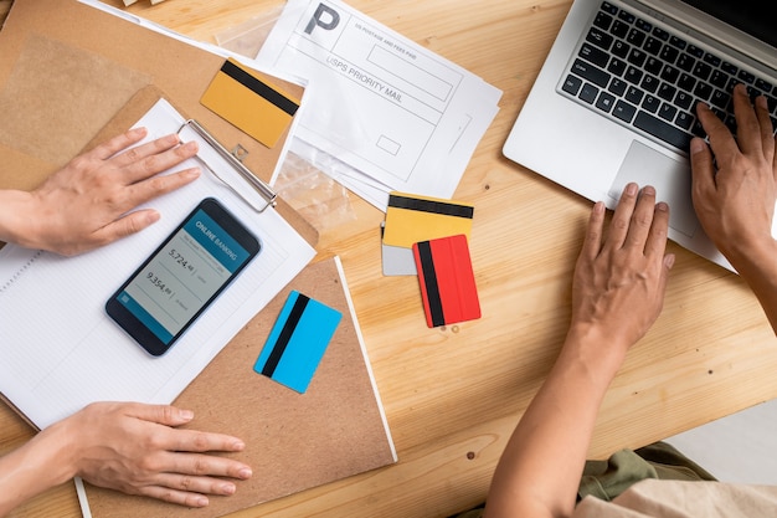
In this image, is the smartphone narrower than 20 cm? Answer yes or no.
yes
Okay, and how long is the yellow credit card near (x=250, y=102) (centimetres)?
approx. 9 cm
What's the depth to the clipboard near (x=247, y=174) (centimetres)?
approx. 92 cm
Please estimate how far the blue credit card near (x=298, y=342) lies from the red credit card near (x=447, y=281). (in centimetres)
approx. 16 cm
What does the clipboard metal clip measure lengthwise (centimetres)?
approx. 12 cm
